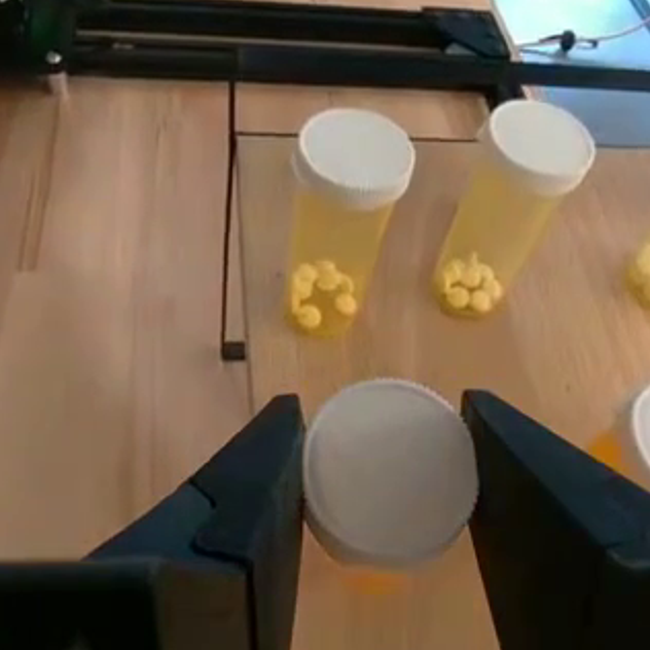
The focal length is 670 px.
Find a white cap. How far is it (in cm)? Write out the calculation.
Location: (387, 447)
Endpoints: (390, 379), (390, 566)
Span in the image = 566 - 379 = 187 px
Physical span ≈ 2.6 cm
Depth = focal length × physical span / span in the image = 670 × 2.6 / 187 = 9.3 cm
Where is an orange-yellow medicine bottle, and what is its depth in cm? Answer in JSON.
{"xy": [535, 142], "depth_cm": 15.7}
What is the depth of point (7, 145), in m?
0.418
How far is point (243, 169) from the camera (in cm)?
22.7
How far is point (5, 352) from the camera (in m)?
0.336
